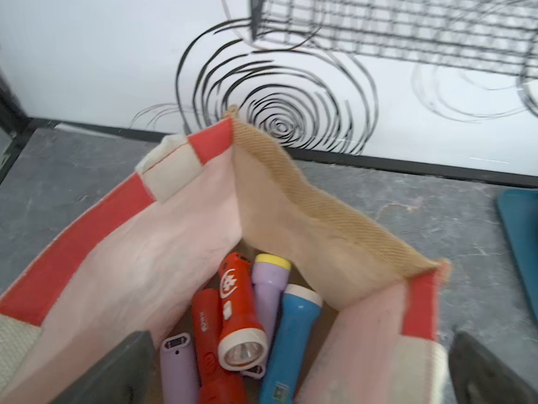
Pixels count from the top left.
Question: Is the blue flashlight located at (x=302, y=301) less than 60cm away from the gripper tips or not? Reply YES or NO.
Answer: YES

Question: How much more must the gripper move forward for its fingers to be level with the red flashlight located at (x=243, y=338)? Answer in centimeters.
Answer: 13.0

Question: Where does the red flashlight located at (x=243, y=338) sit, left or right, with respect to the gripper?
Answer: left

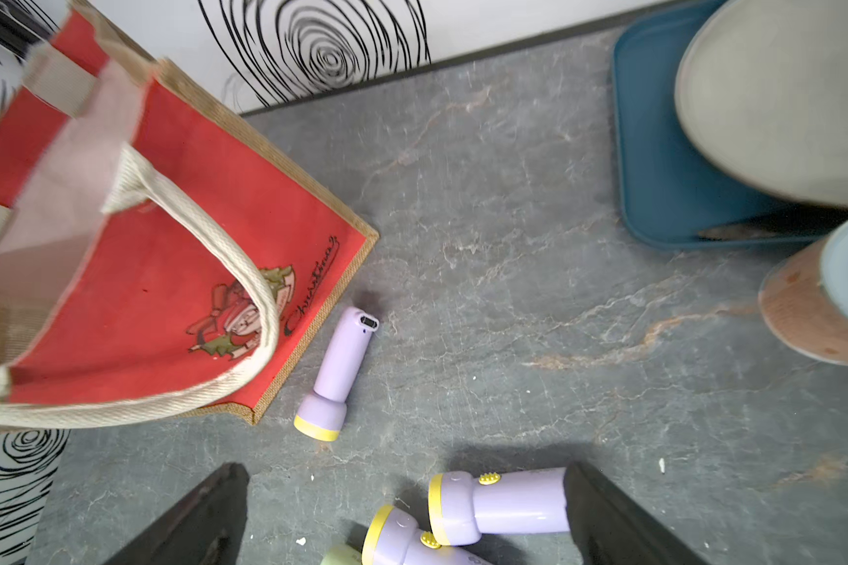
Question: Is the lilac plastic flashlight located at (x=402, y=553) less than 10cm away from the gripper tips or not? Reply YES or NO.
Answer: NO

